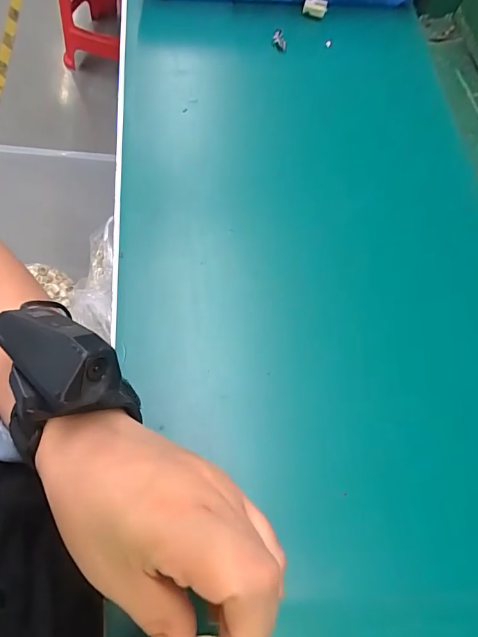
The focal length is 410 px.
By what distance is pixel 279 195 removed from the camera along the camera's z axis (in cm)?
65.3

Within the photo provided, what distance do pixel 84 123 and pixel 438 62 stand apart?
1.519m

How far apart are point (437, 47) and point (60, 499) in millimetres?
557

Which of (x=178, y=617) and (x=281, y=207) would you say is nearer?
(x=178, y=617)

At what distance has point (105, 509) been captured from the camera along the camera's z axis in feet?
0.482

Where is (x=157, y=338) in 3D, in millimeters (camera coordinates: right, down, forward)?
(-190, 47, 896)

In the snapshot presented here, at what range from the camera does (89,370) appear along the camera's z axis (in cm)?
16.4

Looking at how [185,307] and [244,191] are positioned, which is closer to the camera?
[244,191]

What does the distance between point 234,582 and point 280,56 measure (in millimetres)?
495

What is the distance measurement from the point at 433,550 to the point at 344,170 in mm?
491

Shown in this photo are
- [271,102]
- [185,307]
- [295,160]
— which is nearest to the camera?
[271,102]

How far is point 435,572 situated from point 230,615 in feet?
1.457

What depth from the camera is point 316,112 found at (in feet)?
1.774

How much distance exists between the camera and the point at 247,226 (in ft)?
2.340

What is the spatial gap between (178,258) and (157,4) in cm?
42.9

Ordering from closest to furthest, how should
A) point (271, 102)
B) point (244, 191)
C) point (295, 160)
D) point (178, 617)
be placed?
1. point (178, 617)
2. point (271, 102)
3. point (295, 160)
4. point (244, 191)

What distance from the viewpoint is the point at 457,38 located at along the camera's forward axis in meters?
0.480

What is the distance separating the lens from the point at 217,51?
0.479m

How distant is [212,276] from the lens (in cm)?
79.6

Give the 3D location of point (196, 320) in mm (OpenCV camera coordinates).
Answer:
(-96, 6, 850)

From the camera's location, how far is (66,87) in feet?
4.888

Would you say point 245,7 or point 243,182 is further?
point 243,182

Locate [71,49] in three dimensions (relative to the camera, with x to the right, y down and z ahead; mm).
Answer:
(-613, -964, 1436)
